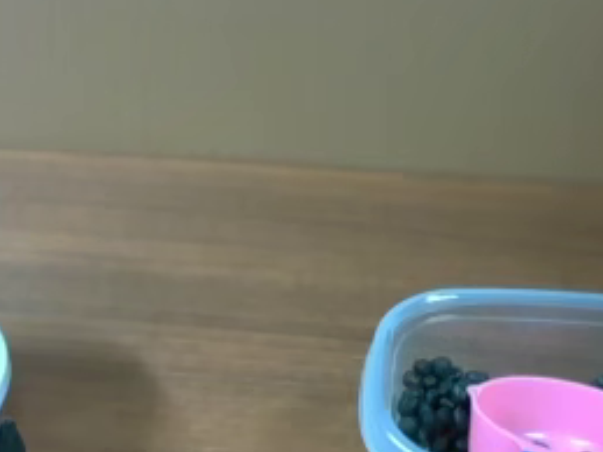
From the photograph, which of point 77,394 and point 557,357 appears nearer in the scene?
point 557,357

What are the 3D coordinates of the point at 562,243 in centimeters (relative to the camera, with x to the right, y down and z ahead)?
(18.6, 1.3, 52.1)

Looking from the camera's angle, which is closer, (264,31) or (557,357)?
(557,357)

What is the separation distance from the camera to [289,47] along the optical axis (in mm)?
600

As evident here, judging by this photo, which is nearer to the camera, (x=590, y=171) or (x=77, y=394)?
(x=77, y=394)

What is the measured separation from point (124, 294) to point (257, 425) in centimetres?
14.2

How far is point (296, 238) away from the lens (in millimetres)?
531

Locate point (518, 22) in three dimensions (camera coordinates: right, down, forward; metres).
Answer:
(0.168, -0.157, 0.562)

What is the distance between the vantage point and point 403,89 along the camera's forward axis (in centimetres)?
60.2

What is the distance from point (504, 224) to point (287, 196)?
0.548 ft

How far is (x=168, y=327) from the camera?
442 millimetres

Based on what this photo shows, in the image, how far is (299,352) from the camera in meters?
0.420

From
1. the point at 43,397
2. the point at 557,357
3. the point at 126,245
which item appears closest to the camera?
the point at 557,357

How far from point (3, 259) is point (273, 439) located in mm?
243

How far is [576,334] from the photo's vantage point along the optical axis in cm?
32.8

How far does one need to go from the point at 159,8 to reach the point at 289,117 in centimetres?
13.2

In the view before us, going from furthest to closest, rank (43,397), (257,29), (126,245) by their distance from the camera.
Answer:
(257,29) > (126,245) > (43,397)

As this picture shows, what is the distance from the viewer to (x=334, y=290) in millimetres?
473

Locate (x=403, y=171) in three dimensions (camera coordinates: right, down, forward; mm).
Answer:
(88, -46, 631)

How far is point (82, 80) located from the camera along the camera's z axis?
2.102ft

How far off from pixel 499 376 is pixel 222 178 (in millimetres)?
335

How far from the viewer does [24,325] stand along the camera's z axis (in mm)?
448

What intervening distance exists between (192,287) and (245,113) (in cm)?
20.3
